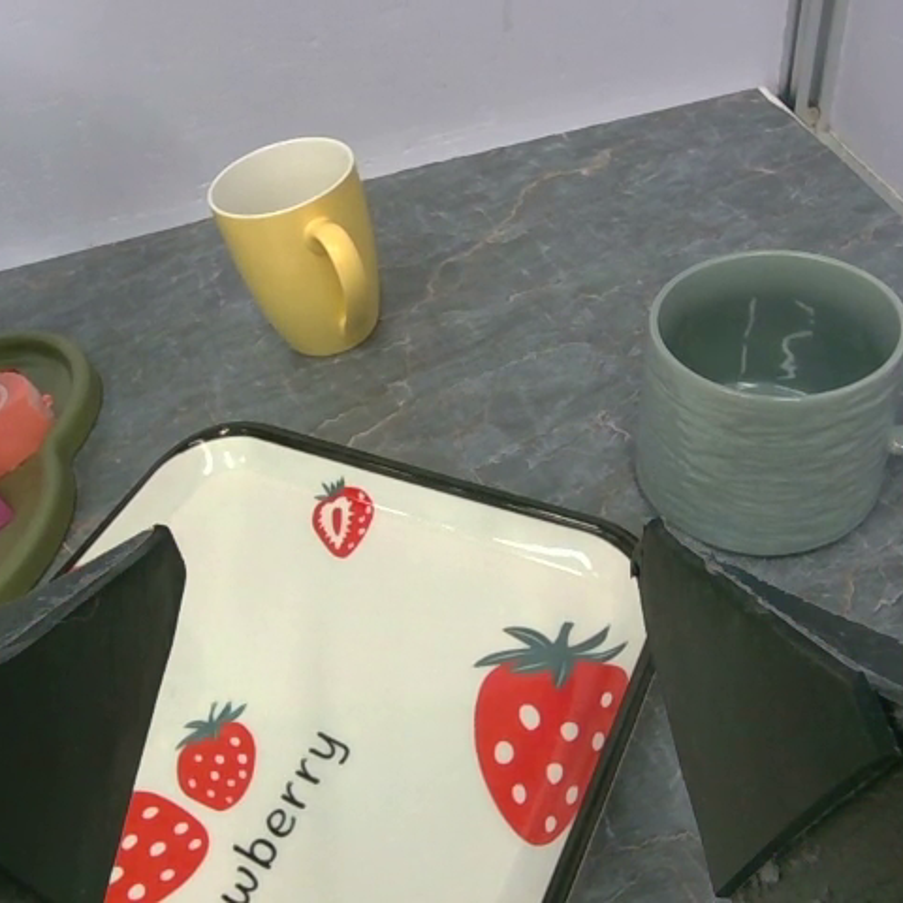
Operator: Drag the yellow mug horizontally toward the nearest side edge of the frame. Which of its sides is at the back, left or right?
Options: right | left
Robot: right
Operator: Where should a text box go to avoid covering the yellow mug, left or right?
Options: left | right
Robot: right
